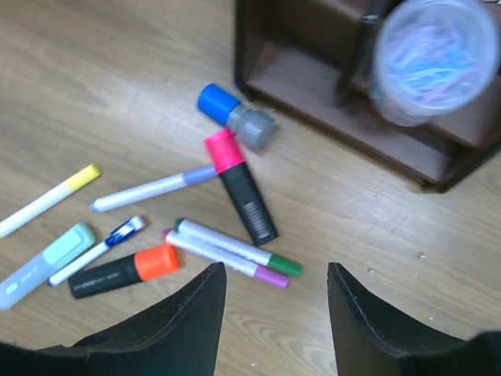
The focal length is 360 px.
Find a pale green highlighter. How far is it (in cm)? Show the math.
Position in the image: (42, 265)
Edges: (34, 257), (49, 276)
Size in pixels = sqrt((49 - 34)**2 + (276 - 257)**2) = 24 px
Physical size ~ 2.3 cm
Depth = focal length * physical size / size in pixels = 360 * 2.3 / 24 = 34.5 cm
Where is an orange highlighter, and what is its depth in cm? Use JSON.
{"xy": [126, 270], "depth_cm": 32.8}
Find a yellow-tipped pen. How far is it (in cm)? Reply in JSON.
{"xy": [45, 200], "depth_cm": 33.6}
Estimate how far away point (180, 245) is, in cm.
33.0
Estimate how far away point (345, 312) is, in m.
0.100
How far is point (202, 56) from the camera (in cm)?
32.9
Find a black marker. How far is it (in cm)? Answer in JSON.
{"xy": [243, 196], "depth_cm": 31.8}
